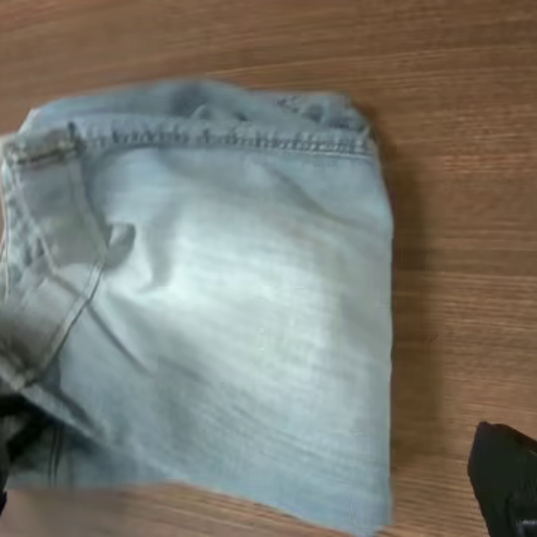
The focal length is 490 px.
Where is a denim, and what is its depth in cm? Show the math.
Pixel: (188, 327)
Edge pixels: (178, 481), (218, 83)
Size in pixels = √((218 - 178)² + (481 - 83)²) = 400 px
True size ≈ 24.6 cm
Depth = focal length × true size / size in pixels = 490 × 24.6 / 400 = 30.1 cm
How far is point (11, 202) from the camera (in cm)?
31.5
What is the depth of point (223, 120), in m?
0.295
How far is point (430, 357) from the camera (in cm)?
26.6
